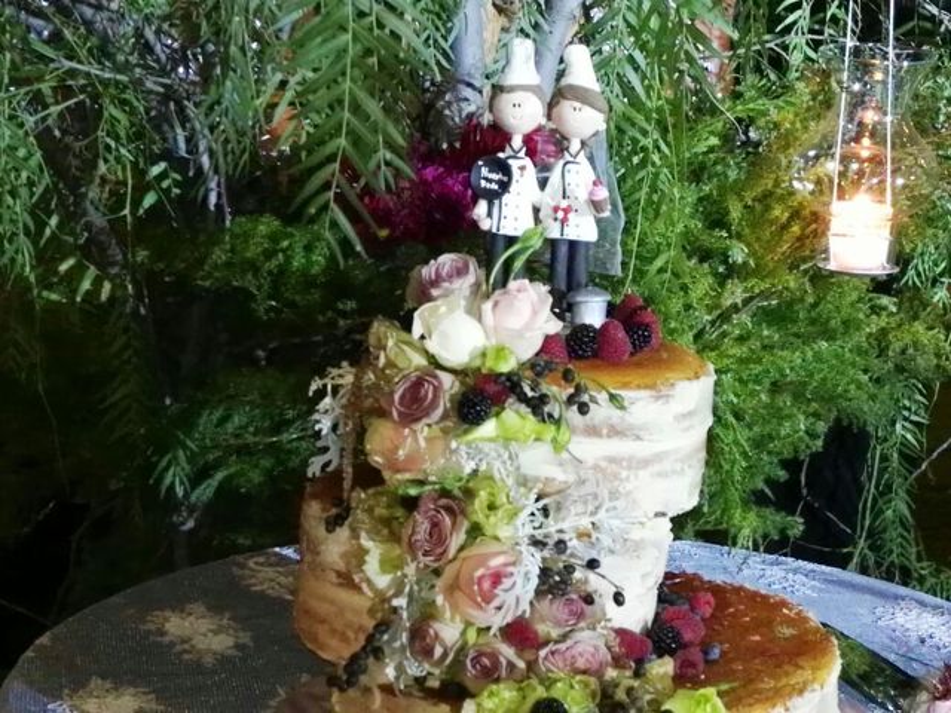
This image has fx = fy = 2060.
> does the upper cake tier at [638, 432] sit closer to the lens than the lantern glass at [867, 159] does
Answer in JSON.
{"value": true}
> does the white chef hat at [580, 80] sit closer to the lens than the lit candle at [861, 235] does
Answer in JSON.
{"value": true}
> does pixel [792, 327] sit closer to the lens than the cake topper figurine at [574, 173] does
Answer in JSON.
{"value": false}
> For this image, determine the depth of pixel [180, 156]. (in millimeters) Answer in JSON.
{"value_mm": 1681}
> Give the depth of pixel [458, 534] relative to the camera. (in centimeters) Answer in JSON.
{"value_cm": 111.1}
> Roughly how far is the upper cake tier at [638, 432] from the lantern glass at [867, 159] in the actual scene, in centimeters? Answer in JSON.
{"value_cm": 58.1}
